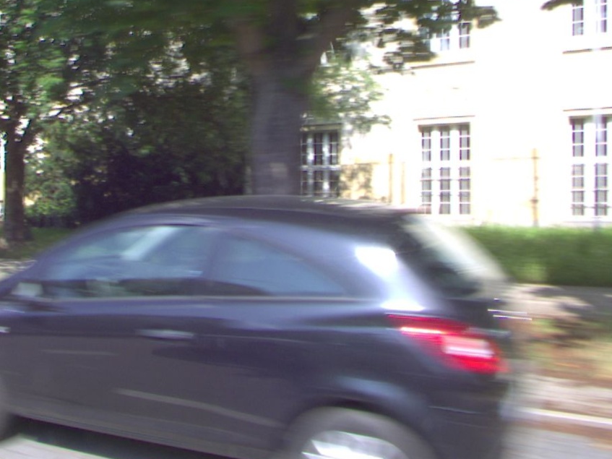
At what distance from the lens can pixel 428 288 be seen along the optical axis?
3.36 metres

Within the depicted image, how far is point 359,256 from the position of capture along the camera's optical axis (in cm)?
335

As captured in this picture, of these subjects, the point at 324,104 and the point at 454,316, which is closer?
the point at 454,316

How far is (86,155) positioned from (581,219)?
15.2 meters

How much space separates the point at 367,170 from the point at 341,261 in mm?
21917

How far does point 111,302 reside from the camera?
3.69m

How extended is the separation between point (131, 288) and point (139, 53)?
3818 millimetres

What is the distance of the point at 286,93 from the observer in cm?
793

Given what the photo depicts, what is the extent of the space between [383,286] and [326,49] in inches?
197

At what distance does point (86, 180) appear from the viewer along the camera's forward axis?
22.8 metres

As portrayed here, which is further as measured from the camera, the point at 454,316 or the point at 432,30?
the point at 432,30

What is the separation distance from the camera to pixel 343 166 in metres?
25.6

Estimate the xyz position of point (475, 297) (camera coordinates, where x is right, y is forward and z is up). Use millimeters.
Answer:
(734, 3413, -290)

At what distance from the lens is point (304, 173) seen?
829cm

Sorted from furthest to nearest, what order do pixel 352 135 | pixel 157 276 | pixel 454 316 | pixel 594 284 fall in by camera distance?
pixel 352 135
pixel 594 284
pixel 157 276
pixel 454 316

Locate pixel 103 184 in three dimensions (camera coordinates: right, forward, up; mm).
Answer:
(-6611, 22545, 1400)

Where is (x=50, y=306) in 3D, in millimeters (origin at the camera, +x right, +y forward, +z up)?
(-1454, 3893, -429)

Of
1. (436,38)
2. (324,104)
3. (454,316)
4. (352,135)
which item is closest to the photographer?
(454,316)

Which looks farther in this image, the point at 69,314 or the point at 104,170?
the point at 104,170

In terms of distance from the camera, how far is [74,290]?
4244mm

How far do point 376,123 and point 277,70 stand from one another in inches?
527

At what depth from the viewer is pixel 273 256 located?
363 centimetres

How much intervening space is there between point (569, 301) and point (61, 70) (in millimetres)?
8338
